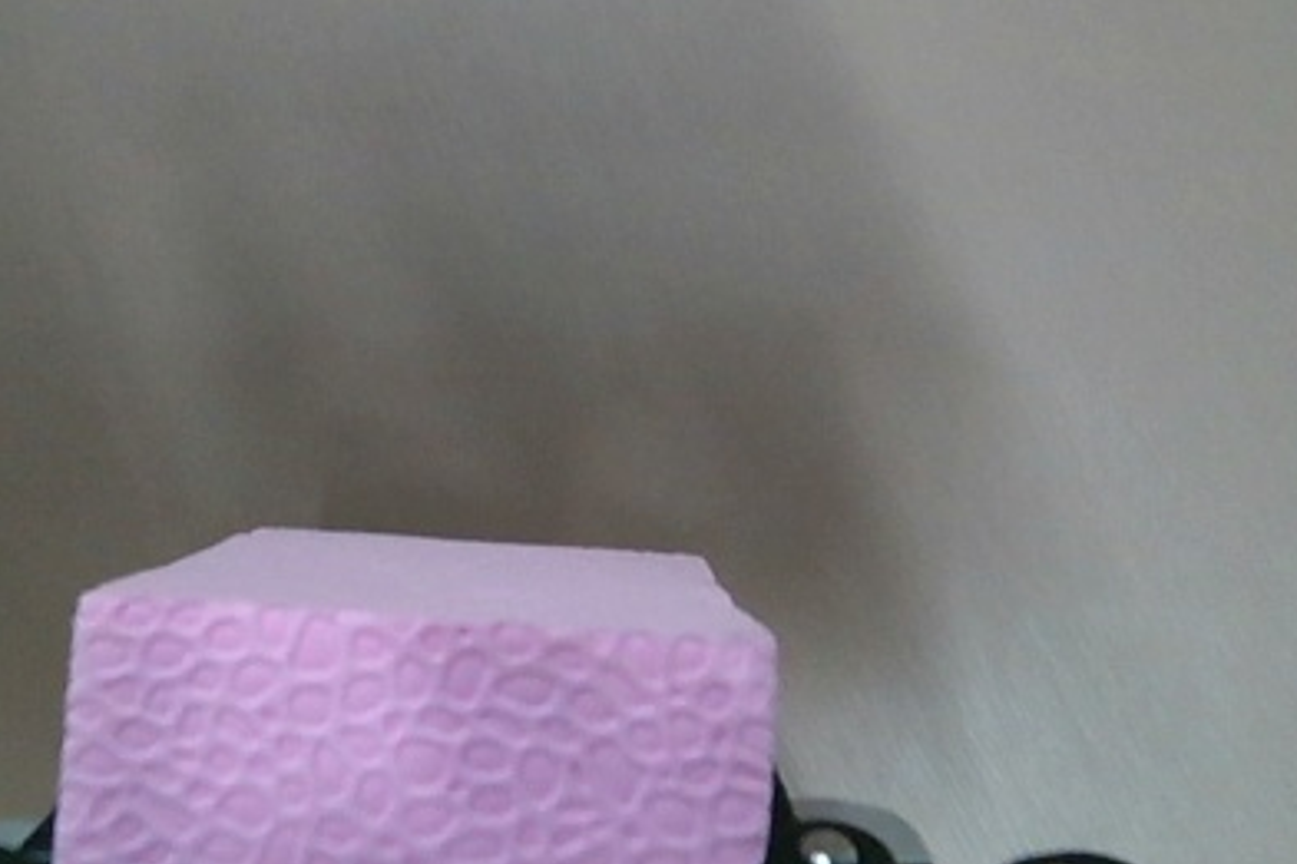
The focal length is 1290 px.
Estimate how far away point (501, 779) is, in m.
0.104
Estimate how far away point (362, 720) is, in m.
0.106
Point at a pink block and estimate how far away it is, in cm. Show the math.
Pixel: (405, 792)
Edge pixels: (61, 789), (769, 789)
Span in the image = 769 - 61 = 708 px
True span ≈ 5.9 cm
Depth = focal length · true span / span in the image = 1290 · 5.9 / 708 = 10.8 cm
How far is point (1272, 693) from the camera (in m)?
0.182
